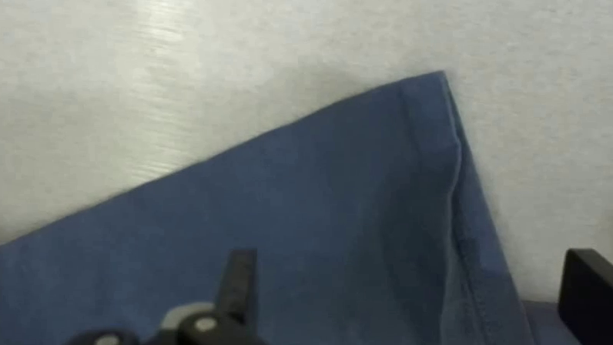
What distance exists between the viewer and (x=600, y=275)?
13.9 cm

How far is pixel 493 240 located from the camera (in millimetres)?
219

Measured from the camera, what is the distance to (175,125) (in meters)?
0.234

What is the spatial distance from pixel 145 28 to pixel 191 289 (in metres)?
0.111

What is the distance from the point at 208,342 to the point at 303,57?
13.6cm

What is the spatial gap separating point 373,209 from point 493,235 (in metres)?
0.047

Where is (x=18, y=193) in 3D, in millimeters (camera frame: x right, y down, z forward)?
(-130, 10, 254)

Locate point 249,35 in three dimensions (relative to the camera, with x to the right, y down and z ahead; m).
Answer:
(-0.022, -0.053, 0.219)

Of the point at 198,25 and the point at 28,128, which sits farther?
the point at 28,128

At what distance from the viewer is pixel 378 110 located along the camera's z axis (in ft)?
0.719

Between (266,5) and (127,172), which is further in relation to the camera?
(127,172)

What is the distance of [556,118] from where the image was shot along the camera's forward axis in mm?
213

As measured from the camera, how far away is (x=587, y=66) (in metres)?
0.207

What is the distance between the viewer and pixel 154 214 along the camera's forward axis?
24.5 centimetres

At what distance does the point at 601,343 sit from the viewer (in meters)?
0.137

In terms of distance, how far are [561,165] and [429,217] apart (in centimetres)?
5.4

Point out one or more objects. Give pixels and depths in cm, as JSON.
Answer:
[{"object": "bare table", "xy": [32, 33], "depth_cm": 23.1}]
